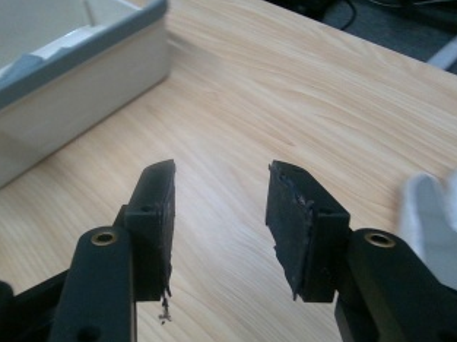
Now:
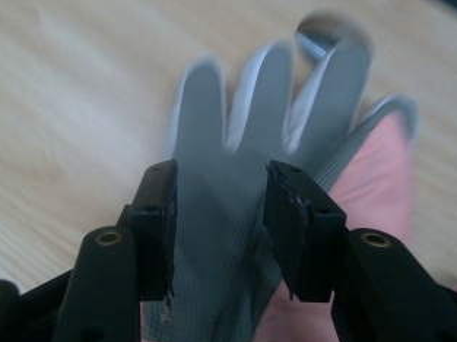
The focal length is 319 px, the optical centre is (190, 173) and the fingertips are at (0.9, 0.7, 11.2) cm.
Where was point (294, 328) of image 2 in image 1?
out of view
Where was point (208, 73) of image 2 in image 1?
[428, 182]
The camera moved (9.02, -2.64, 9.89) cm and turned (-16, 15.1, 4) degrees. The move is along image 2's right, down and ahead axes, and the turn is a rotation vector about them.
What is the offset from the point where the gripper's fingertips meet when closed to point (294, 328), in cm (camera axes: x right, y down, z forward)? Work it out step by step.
Match in image 1: out of view, so can't triangulate
Depth by eye ≈ 12.2 cm
Right of the camera = (x - centre x) · depth / focal length = (294 - 190) · 12.2 / 319 = 4.0 cm
Down from the camera = (y - centre y) · depth / focal length = (328 - 173) · 12.2 / 319 = 5.9 cm
Offset = (right, down, depth) - fingertips = (4.0, 5.9, 12.2) - (0.9, 0.7, 11.2) = (3.1, 5.2, 1.0) cm
Between the fingers? no
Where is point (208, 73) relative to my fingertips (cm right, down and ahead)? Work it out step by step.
Match in image 1: (428, 182)
Lens distortion: small
Without the rotation = (428, 182) rotated by (16, -15.1, -4) degrees = (319, 84)
Disparity in x = 319 - 208 = 111 px
Pixels from centre = 319 - 190 = 129 px
Depth = (focal length · move right - pixels from centre · move ahead) / disparity = (319 · 9.02 - 129 · 9.89) / 111 = (2877.38 - 1275.81) / 111 = 1601.57 / 111 = 14.4 cm
Right of the camera = (x - centre x) · depth / focal length = (208 - 190) · 14.4 / 319 = 0.8 cm
Down from the camera = (y - centre y) · depth / focal length = (73 - 173) · 14.4 / 319 = -4.5 cm
Offset = (right, down, depth) - fingertips = (0.8, -4.5, 14.4) - (0.9, 0.7, 11.2) = (-0.1, -5.2, 3.2) cm
Between the fingers? no
